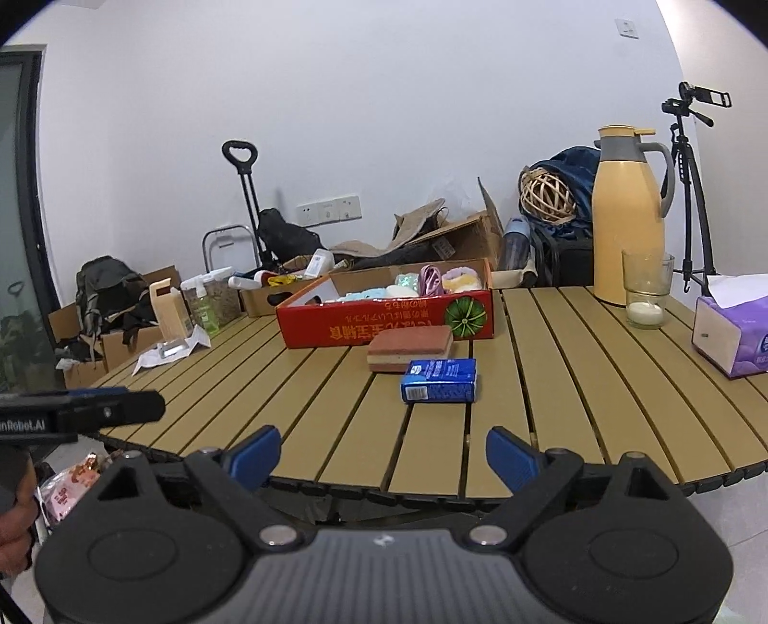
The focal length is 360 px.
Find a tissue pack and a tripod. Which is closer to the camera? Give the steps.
Tissue pack: at (430, 380), depth: about 35.1 cm
Tripod: at (686, 269), depth: about 79.1 cm
Depths: 35.1 < 79.1
Closer to the camera: tissue pack
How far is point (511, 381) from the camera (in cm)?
37.1
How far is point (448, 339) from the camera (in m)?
0.43
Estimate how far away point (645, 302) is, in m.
0.41
